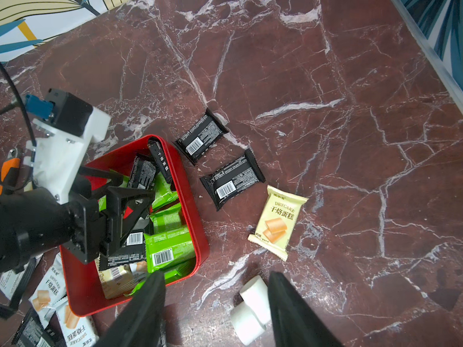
In a left-right flipped copy of this picture, which side would the cookies at <169, 252> be on relative to the single white pipe elbow at <249, 315>, left or right? right
With a horizontal ruler's zero at the left edge of the photo, which has the larger reading, the cookies at <169, 252> or the single white pipe elbow at <249, 315>? the single white pipe elbow
